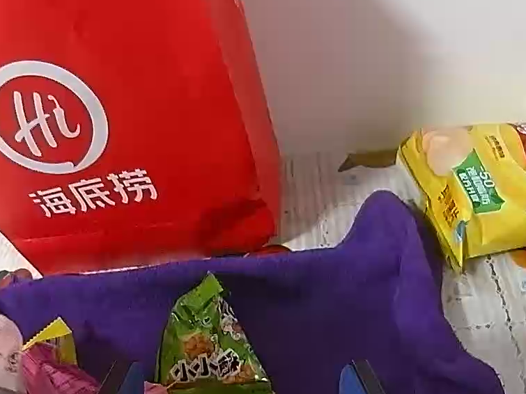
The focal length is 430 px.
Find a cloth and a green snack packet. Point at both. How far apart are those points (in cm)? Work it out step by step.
Cloth: at (366, 298), depth ≈ 26.0 cm
Green snack packet: at (207, 360), depth ≈ 23.7 cm
Difference across the image ≈ 10.3 cm
Depth difference = 26.0 − 23.7 = 2.3 cm
Distance = √(difference across the image² + depth difference²) = √(10.3² + 2.3²) = 10.6 cm
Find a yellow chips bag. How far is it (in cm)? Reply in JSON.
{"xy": [490, 182], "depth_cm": 24.7}
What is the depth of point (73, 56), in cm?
18.5
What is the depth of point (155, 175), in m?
0.254
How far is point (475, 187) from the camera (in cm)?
24.5
